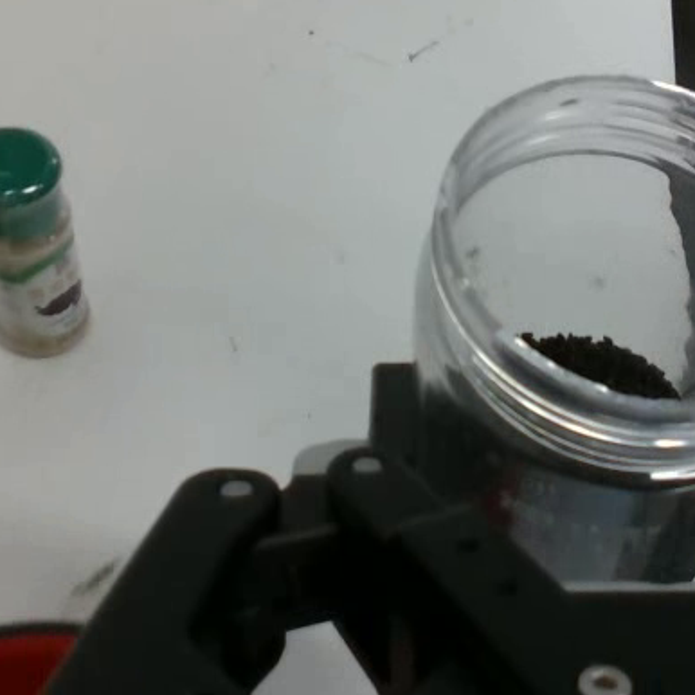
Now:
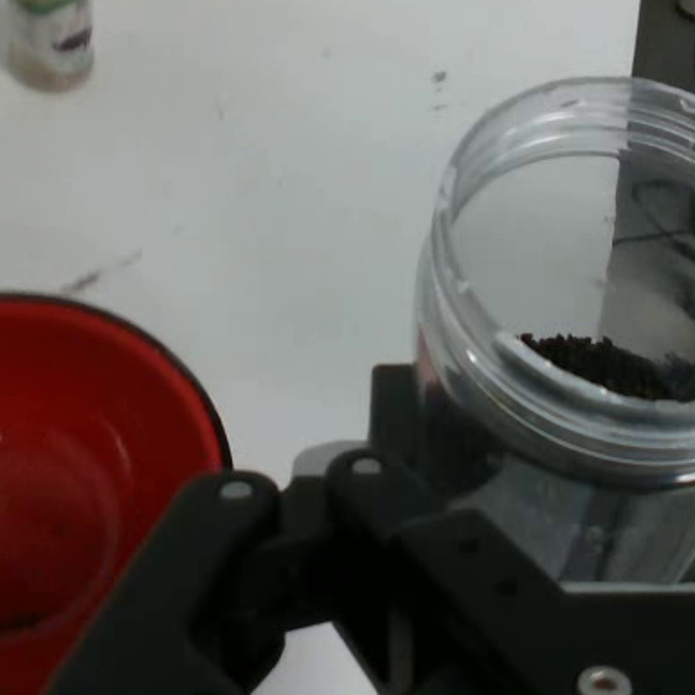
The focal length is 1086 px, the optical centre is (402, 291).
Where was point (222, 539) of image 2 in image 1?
on the gripper
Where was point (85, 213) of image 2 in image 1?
[94, 491]
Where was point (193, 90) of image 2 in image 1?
[203, 326]
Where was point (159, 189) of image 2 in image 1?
[175, 448]
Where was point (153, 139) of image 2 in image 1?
[164, 390]
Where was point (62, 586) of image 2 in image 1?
out of view
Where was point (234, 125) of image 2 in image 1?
[252, 357]
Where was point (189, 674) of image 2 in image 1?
on the gripper
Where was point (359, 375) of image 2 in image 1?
hidden
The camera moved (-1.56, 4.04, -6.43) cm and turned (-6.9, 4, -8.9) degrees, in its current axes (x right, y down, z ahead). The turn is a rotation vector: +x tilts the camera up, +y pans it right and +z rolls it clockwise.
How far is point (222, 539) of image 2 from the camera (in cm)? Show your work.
Match in image 1: it moves with the camera, so can't triangulate
Depth by eye ≈ 12.8 cm
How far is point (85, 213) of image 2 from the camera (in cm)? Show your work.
Match in image 1: (94, 491)
Lens distortion: small
Corrected for the turn = (94, 491) rotated by (6.9, -4, 8.9) degrees = (-3, 305)
Shift in y = 305 - 213 = 92 px
Pixels from centre = 305 - 291 = 14 px
Depth = (focal length * move down - pixels from centre * move ahead) / shift = (1086 * 4.04 - 14 * (-6.43)) / 92 = (4387.44 - (-90.02)) / 92 = 4477.46 / 92 = 48.7 cm
